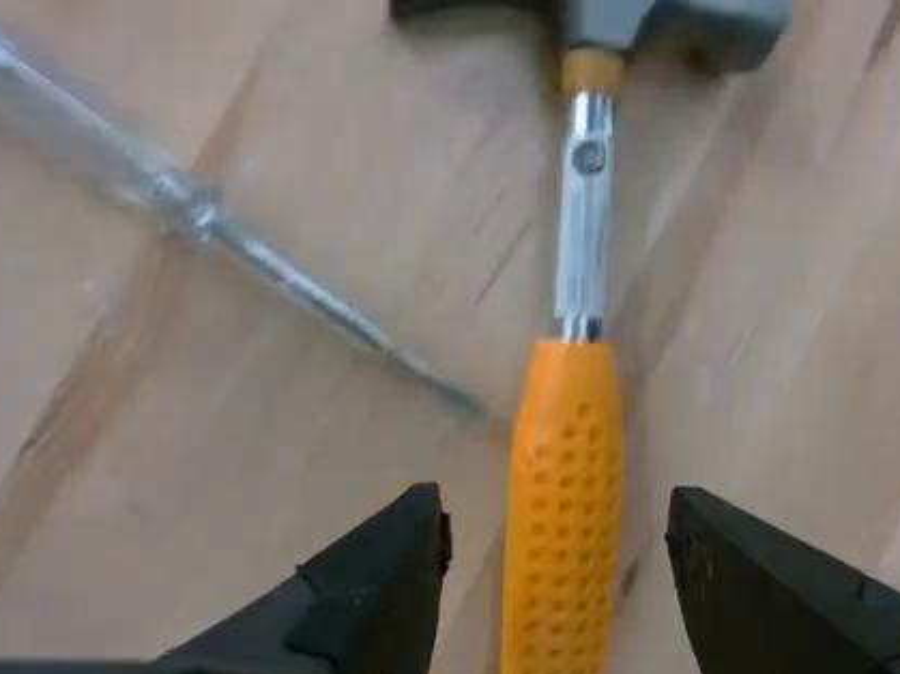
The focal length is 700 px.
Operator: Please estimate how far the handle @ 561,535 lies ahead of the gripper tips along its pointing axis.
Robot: Looks like 16 millimeters.
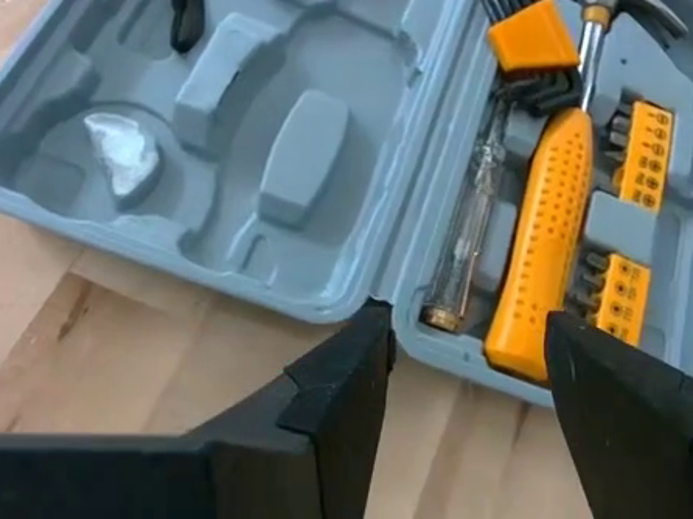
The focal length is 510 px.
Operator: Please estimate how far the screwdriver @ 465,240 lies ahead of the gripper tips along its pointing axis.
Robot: Looks like 73 millimeters.
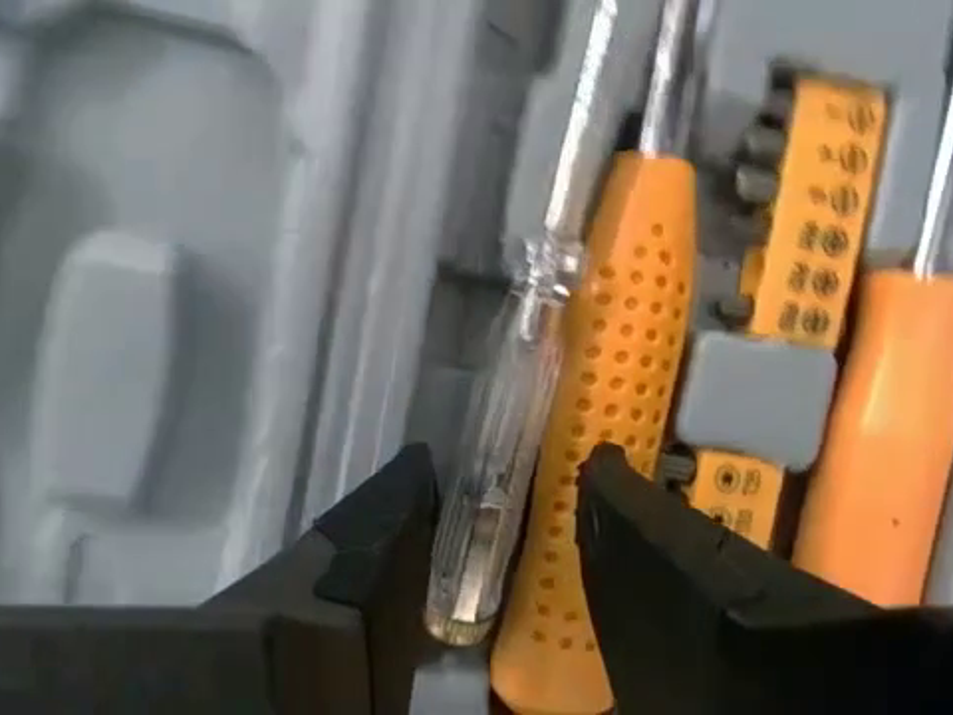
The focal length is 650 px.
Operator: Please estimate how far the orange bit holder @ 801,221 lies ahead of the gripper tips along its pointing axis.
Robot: Looks like 15 millimeters.
